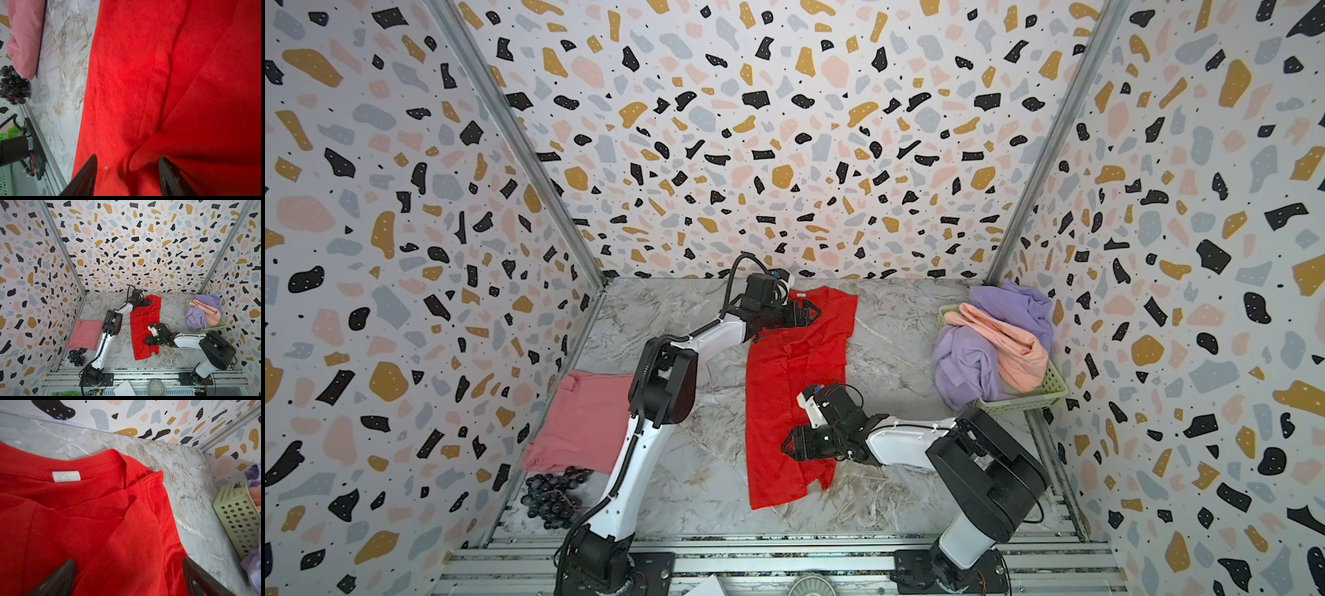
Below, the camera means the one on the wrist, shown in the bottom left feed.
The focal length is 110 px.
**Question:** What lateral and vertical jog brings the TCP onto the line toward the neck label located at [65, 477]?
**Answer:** left: 6.8 centimetres, then up: 5.7 centimetres

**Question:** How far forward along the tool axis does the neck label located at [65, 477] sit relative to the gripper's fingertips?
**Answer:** 6.0 centimetres

